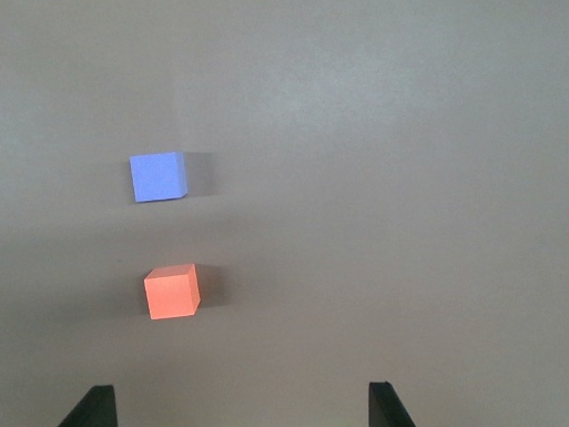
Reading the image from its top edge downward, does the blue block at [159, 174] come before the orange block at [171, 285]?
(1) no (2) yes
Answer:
2
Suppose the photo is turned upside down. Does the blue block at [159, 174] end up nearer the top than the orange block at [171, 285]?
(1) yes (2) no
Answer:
2
